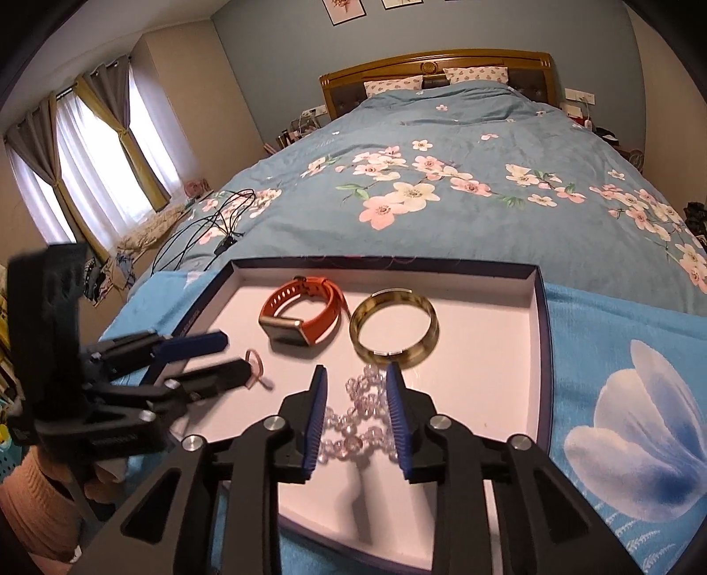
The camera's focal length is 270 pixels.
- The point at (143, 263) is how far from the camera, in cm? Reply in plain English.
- The point at (143, 263) has a depth from the camera of 161.1 cm.
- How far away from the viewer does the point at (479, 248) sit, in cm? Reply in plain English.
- The distance between the lens and the point at (479, 248) is 32.8 cm.
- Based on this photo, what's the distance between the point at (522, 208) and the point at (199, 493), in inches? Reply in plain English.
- Taking depth into account, the point at (522, 208) and the point at (199, 493) are 20.2 in apart.
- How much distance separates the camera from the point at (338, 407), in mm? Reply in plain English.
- The point at (338, 407) is at a depth of 164 mm.
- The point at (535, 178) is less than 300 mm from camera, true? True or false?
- false
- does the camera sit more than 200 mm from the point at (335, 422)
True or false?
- false
